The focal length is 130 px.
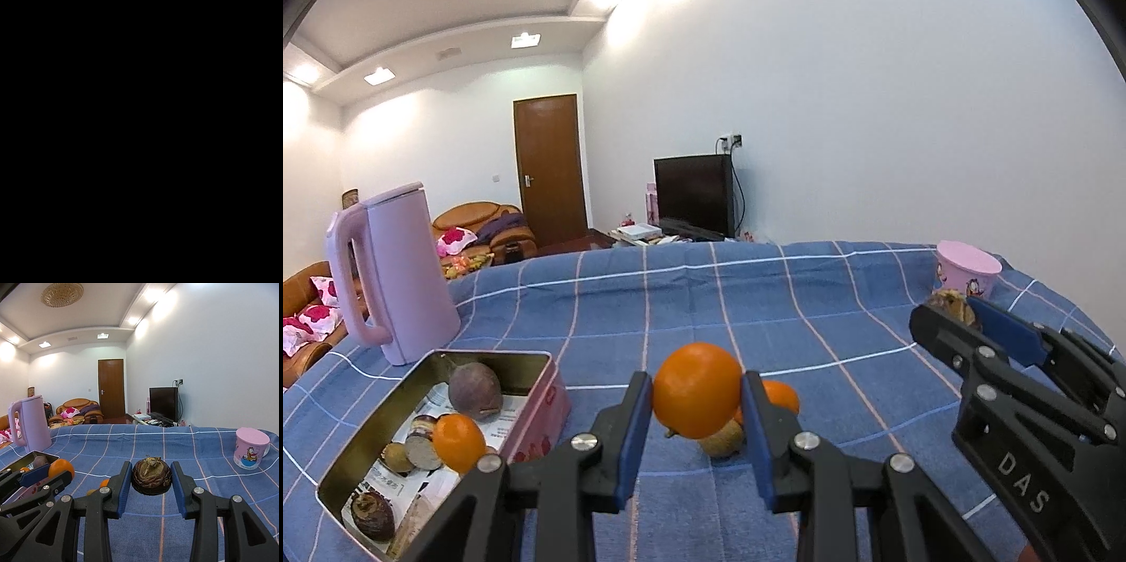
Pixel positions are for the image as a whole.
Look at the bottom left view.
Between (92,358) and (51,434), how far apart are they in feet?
13.786

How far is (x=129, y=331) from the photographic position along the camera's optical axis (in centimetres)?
325.0

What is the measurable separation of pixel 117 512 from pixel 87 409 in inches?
144.94

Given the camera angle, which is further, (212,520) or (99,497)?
(99,497)

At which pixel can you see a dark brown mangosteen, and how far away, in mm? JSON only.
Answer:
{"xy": [151, 477], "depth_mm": 103}

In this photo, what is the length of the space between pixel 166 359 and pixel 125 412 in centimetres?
298.2

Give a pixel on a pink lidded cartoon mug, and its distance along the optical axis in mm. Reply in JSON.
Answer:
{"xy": [251, 449], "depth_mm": 221}

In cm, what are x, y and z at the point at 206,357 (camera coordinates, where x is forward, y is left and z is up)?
(113.8, -68.0, 70.4)

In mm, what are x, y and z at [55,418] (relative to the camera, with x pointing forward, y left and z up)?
(2983, 2224, 143)

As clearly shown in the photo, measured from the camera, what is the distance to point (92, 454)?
38.8cm

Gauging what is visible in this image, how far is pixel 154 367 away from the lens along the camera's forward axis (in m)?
2.309

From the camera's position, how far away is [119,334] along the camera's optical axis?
134.29 inches

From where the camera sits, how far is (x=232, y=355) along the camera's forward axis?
82.2 centimetres

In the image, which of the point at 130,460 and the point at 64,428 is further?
the point at 64,428

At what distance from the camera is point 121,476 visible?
3.60 inches

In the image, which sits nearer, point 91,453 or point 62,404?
point 91,453

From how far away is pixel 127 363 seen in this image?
406.7cm

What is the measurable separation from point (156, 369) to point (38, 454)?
230.8 centimetres

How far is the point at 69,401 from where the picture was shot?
3585 millimetres
